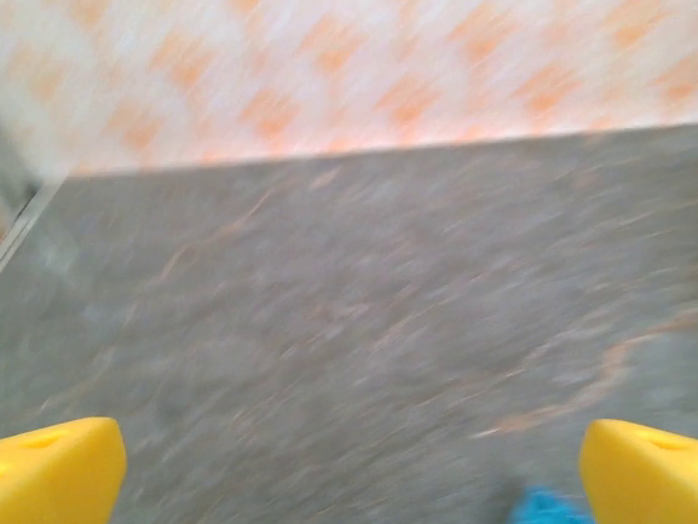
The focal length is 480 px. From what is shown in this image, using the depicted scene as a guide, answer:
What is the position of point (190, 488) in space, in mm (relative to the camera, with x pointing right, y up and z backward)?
(-86, -122, -254)

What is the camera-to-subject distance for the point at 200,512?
0.24 m

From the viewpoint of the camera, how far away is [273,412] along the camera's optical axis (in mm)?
283

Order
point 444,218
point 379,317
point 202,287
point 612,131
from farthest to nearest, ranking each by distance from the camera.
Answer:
point 612,131, point 444,218, point 202,287, point 379,317

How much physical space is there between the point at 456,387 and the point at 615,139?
34.3 cm

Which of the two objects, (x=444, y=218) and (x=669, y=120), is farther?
(x=669, y=120)

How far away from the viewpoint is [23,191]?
51.7 cm

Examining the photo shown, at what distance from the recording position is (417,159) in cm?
47.6

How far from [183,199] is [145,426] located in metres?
0.24

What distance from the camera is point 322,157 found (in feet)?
1.61

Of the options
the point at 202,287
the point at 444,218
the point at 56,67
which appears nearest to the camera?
the point at 202,287

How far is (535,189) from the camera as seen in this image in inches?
16.78

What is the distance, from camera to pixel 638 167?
1.444 feet

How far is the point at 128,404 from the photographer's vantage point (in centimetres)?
29.4

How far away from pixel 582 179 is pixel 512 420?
260 millimetres

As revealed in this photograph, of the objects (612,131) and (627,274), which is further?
(612,131)

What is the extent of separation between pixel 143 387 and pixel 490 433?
0.705 feet

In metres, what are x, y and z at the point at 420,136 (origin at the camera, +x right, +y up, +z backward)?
(0.076, 0.133, -0.505)

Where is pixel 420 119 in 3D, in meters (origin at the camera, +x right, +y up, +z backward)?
(0.075, 0.150, -0.501)

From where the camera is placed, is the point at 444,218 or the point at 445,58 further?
the point at 445,58

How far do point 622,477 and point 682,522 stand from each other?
0.01m

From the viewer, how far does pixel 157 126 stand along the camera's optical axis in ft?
1.62

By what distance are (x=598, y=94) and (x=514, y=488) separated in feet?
1.38
